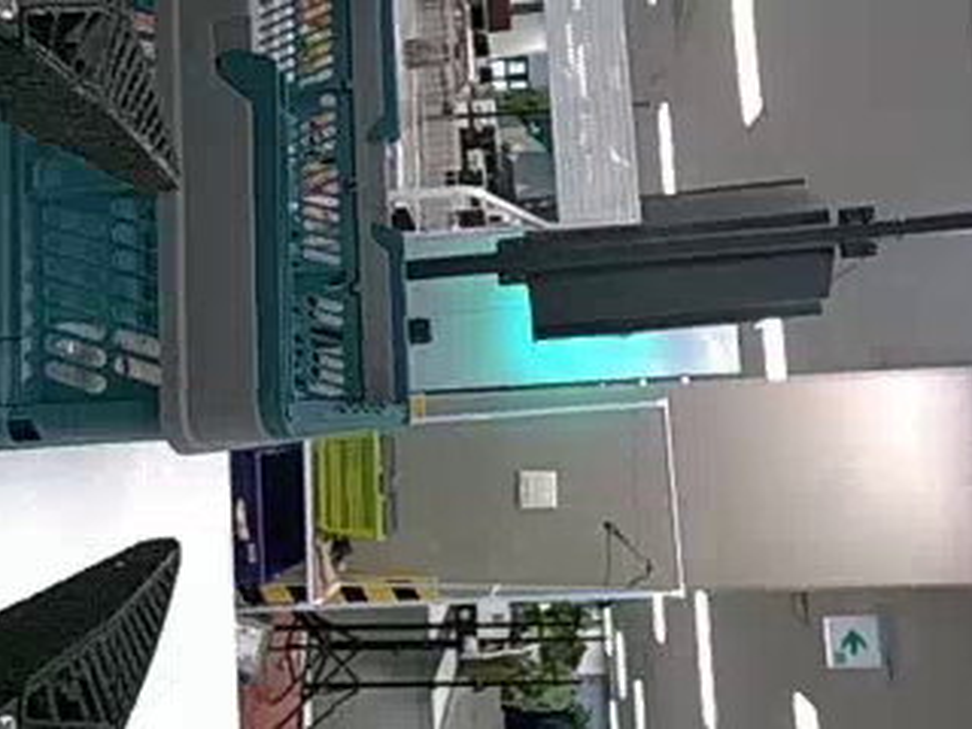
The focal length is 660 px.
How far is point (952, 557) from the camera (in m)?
2.059
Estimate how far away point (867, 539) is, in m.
2.099
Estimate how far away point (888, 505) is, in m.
2.099
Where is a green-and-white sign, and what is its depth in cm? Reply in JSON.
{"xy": [855, 642], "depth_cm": 293.7}
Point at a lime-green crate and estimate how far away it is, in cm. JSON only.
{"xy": [353, 487], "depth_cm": 203.7}
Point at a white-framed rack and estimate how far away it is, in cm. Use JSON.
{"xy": [669, 502], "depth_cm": 216.4}
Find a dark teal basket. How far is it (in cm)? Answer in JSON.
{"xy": [211, 332], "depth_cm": 29.8}
